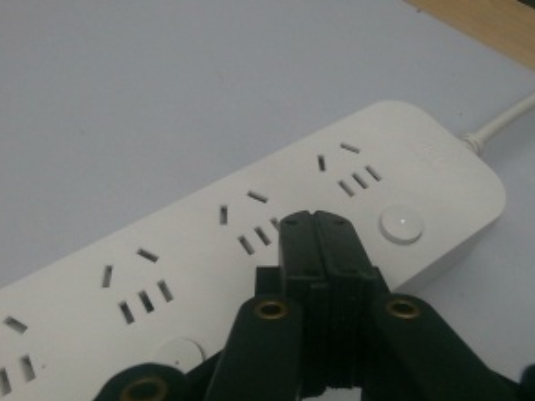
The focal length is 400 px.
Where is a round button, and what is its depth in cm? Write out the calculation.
Pixel: (400, 218)
Opposite edges: (380, 225), (422, 225)
Span in the image = 422 - 380 = 42 px
Real span ≈ 1.4 cm
Distance = focal length · real span / span in the image = 400 · 1.4 / 42 = 13.3 cm
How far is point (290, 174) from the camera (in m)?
0.147
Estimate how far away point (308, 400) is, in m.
0.132
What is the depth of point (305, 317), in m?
0.074
